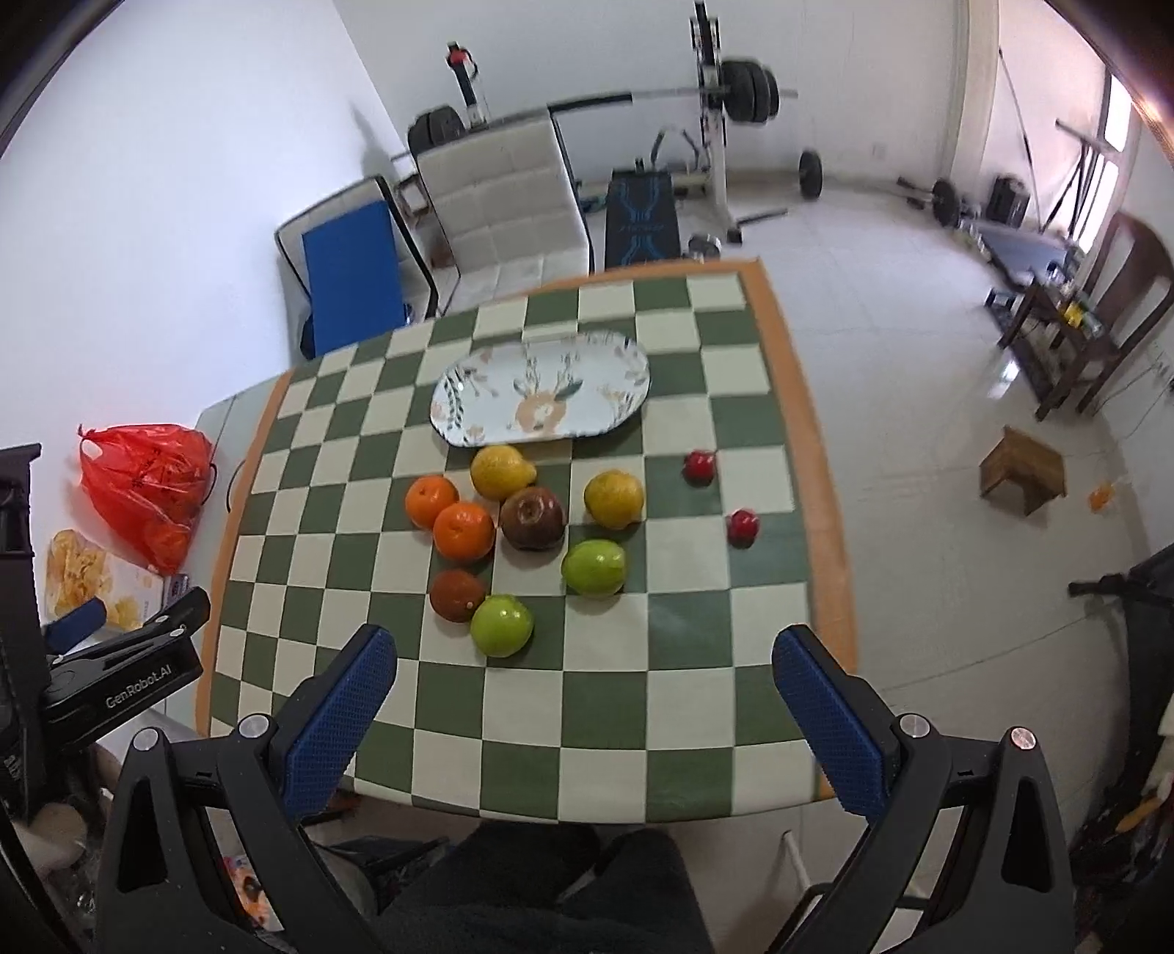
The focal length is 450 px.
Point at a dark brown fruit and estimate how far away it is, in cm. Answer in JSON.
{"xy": [533, 518], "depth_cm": 45.2}
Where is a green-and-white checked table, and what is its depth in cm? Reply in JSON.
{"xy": [588, 705], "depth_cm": 41.7}
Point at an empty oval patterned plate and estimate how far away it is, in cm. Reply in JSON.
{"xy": [540, 397], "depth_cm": 57.1}
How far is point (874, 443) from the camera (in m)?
1.202
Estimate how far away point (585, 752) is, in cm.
39.7
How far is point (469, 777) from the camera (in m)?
0.404
